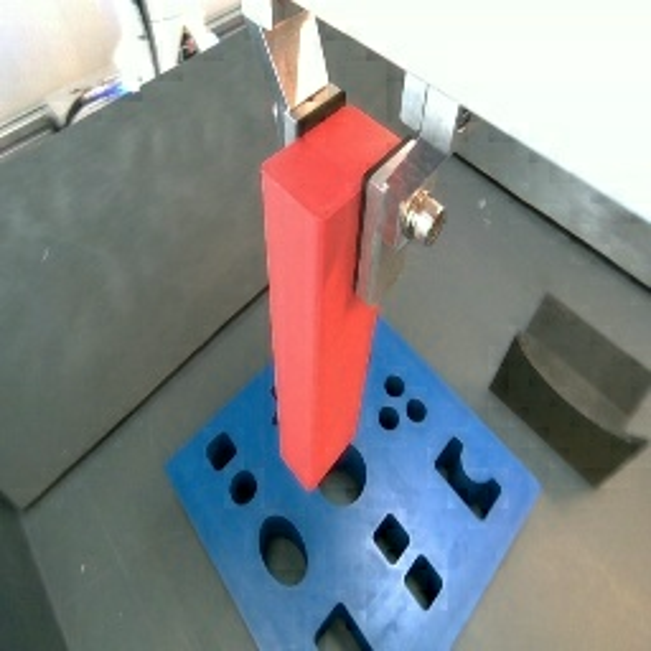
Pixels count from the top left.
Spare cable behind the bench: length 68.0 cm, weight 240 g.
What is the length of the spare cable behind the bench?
The spare cable behind the bench is 68.0 cm long.
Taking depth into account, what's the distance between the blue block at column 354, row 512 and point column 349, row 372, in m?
Roughly 0.174 m.
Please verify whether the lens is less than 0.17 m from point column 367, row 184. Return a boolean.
true
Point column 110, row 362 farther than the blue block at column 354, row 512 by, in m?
Depth difference is 0.070 m.
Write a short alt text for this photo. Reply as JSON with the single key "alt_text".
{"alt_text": "A robot gripper holding a long red block above a blue board with holes of various shapes"}
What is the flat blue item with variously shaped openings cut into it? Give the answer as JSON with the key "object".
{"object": "shape-sorting peg board"}
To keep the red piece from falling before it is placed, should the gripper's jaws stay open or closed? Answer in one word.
Closed
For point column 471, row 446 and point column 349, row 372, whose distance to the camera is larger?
Point column 471, row 446 is deeper.
